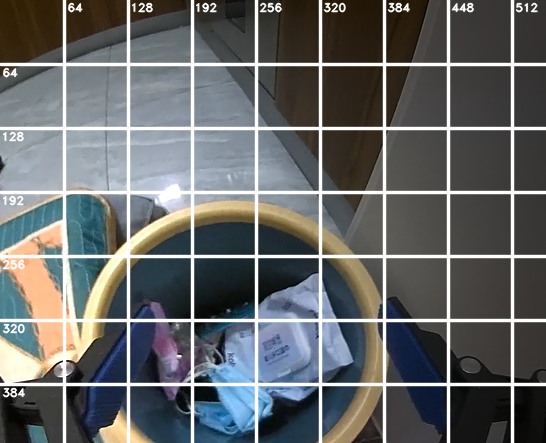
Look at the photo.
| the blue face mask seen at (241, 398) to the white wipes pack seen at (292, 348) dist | 0.086 m. |
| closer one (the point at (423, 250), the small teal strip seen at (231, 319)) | The point at (423, 250). |
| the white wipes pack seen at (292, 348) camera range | 0.307 m. |
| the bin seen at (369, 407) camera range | 0.190 m. |
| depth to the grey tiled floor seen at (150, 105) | 0.860 m. |
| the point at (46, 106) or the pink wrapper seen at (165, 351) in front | The pink wrapper seen at (165, 351). |
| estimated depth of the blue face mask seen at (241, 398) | 0.302 m. |
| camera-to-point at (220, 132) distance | 0.779 m. |
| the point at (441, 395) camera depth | 0.061 m. |
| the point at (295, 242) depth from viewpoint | 0.299 m. |
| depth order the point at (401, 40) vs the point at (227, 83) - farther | The point at (227, 83). |
